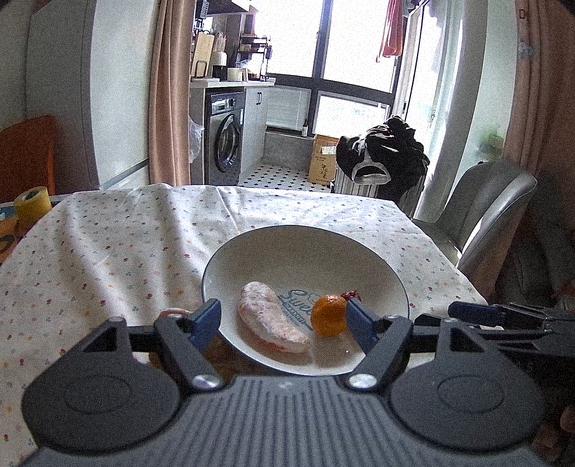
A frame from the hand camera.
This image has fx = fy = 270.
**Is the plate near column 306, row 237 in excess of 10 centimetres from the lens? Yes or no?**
yes

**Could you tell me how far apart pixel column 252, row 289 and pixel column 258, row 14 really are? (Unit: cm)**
Roughly 302.3 centimetres in a straight line.

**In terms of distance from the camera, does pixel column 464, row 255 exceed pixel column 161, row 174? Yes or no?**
no

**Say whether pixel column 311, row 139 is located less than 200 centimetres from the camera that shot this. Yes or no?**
no

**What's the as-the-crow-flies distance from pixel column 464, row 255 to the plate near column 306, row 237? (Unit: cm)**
About 81.6 centimetres.

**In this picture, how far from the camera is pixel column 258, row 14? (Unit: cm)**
Its depth is about 205.7 centimetres.

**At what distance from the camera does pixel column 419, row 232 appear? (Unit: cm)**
45.1 centimetres, roughly.

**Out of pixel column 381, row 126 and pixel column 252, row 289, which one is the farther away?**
I think pixel column 381, row 126.

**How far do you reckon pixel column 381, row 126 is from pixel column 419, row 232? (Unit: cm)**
About 93.4 centimetres, straight-line.

